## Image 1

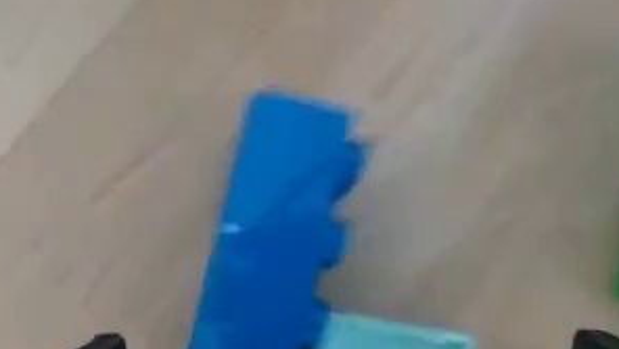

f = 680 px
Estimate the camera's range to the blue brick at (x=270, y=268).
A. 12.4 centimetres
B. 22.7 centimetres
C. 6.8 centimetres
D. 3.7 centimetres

A. 12.4 centimetres

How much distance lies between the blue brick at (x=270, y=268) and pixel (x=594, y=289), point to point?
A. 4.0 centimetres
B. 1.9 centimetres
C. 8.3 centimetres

C. 8.3 centimetres

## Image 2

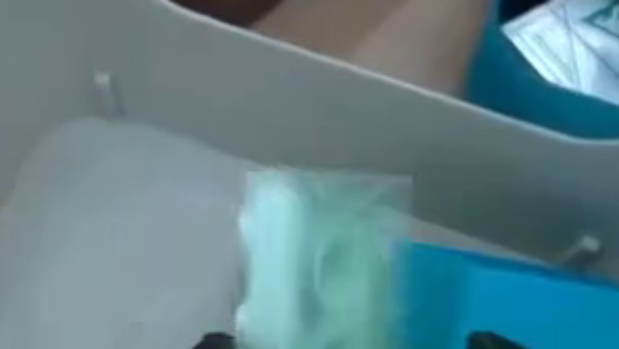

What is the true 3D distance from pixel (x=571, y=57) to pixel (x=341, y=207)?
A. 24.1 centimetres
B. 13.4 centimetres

B. 13.4 centimetres

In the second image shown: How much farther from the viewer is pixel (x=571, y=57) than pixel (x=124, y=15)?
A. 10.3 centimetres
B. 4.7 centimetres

B. 4.7 centimetres

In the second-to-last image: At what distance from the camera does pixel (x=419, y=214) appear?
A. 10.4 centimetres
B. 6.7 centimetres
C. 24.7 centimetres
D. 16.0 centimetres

D. 16.0 centimetres

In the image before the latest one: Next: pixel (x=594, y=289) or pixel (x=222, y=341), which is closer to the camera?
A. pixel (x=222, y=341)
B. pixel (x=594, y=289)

A. pixel (x=222, y=341)

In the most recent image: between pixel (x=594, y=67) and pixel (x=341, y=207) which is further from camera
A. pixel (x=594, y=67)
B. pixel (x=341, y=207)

A. pixel (x=594, y=67)

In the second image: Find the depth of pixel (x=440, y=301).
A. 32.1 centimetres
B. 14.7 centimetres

B. 14.7 centimetres

